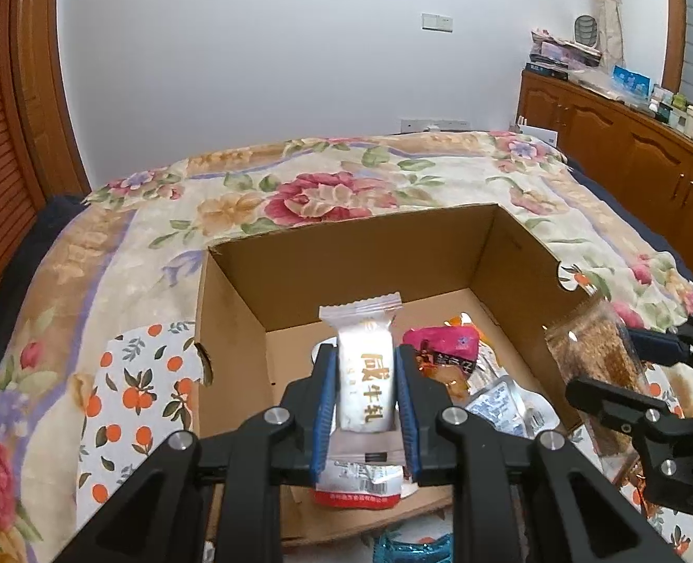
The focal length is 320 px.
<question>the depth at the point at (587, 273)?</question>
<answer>I'd estimate 0.432 m.</answer>
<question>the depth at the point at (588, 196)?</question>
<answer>I'd estimate 0.669 m.</answer>
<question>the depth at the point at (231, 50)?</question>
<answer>I'd estimate 1.153 m.</answer>
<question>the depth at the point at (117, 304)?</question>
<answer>I'd estimate 0.401 m.</answer>
